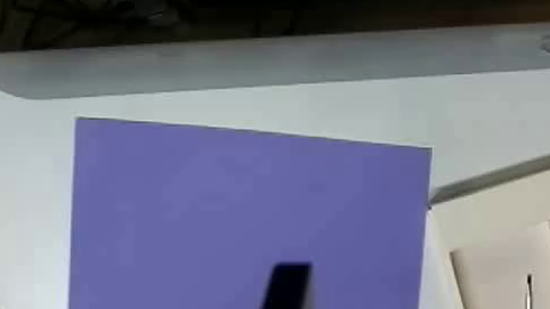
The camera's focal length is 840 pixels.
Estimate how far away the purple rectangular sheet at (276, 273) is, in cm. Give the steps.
Actual size ≈ 25.9 cm
Endpoints: (71, 253), (419, 287)
Apparent size = √((419 - 71)² + (287 - 253)²) = 350 px
Distance = focal length · actual size / apparent size = 840 · 25.9 / 350 = 62.2 cm
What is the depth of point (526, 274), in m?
0.641
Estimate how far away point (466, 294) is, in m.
0.639
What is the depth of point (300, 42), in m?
0.608
